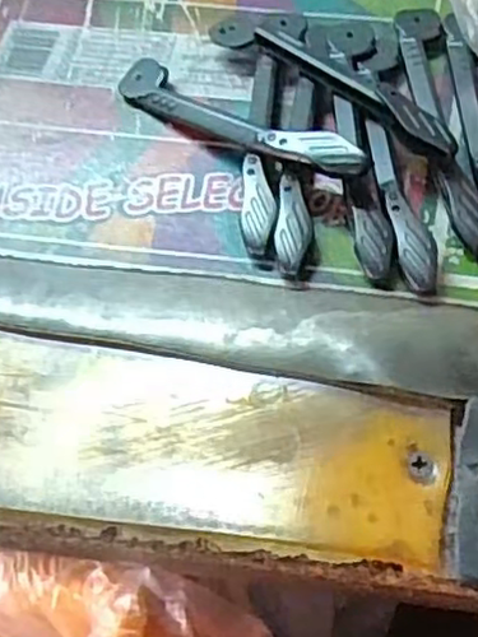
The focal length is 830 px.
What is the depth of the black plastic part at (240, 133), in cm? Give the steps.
Edge pixels: (124, 75), (363, 172)
Real size ≈ 8.5 cm
Apparent size = √((363 − 124)² + (172 − 75)²) = 258 px
Depth = focal length × real size ÷ apparent size = 830 × 8.5 ÷ 258 = 27.3 cm
